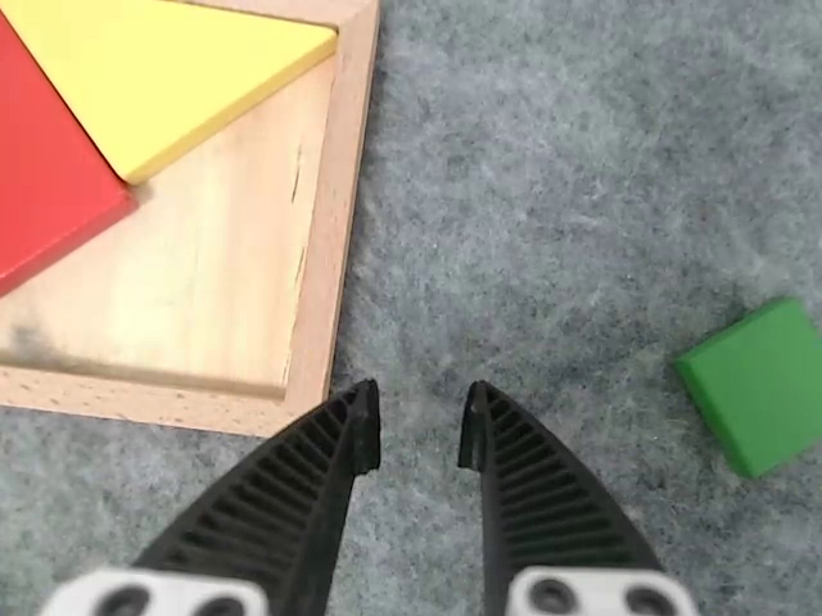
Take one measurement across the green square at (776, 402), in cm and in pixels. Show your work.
True span ≈ 3.7 cm
Opposite edges: (732, 326), (803, 448)
Apparent span = √((803 - 732)² + (448 - 326)²) = 141 px
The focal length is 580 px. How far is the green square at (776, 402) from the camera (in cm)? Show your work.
Distance = focal length · true span / apparent span = 580 · 3.7 / 141 = 15.2 cm
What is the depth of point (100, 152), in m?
0.16
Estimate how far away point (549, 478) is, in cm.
9.9
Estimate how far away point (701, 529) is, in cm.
16.3
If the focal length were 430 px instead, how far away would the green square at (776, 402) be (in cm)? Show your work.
Distance = focal length · true span / apparent span = 430 · 3.7 / 141 = 11.3 cm
